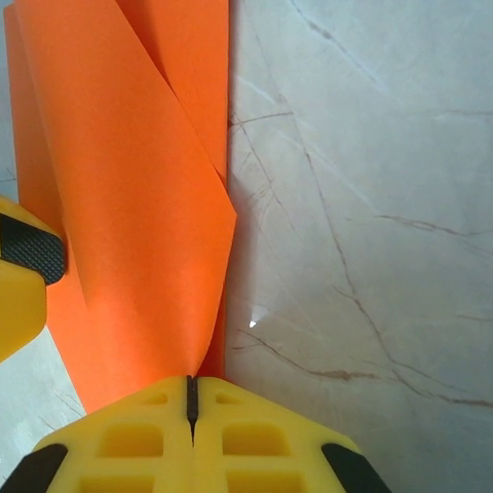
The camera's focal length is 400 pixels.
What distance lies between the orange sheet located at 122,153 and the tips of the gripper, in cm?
5.9 cm
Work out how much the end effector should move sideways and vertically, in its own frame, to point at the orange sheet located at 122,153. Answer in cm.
1.6 cm left; 5.1 cm up
